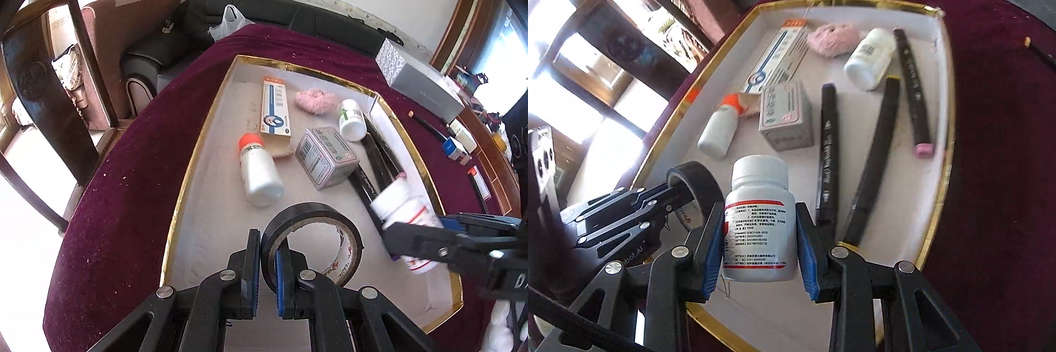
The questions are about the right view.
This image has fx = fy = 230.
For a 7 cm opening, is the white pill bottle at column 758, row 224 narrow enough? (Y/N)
Y.

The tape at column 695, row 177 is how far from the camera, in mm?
146 mm or so.

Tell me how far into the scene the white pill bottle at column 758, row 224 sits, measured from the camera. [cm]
It's roughly 9.4 cm from the lens.

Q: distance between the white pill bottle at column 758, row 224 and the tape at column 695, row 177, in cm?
6.8 cm

